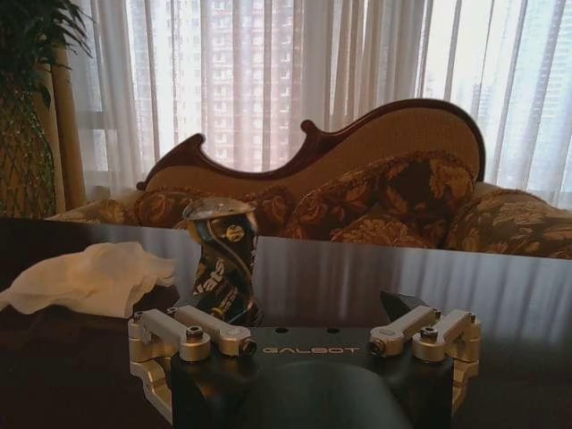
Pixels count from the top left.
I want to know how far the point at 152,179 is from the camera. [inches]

about 70.9 in

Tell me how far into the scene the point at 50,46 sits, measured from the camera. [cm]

about 174.4 cm

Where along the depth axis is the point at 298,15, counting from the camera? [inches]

about 82.0 in

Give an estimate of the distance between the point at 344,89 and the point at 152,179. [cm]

about 126.3 cm

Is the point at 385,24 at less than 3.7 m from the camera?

yep

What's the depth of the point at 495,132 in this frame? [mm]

about 2085 mm

